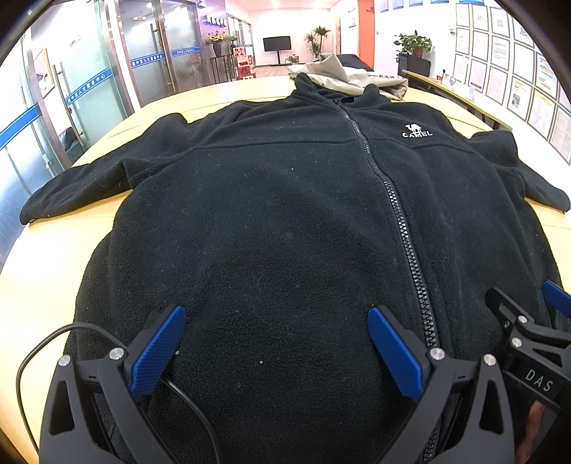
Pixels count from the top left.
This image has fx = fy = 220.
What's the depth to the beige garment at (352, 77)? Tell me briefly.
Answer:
I'd say 41.8 cm.
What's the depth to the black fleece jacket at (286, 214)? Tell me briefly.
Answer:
I'd say 16.3 cm.
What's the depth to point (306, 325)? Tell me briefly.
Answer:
I'd say 10.7 cm.
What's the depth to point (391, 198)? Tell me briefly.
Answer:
I'd say 16.9 cm.
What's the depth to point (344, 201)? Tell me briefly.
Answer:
I'd say 17.0 cm.
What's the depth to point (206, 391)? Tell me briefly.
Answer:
I'd say 8.7 cm.
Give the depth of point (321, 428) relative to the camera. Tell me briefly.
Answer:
7.5 cm from the camera.
